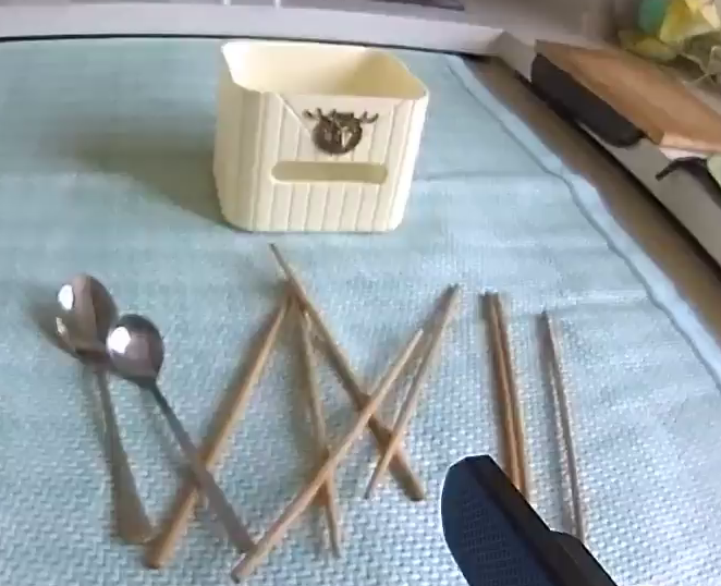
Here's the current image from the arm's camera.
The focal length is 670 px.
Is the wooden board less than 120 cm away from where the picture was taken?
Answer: yes
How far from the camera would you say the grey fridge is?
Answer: can't see any grey fridge
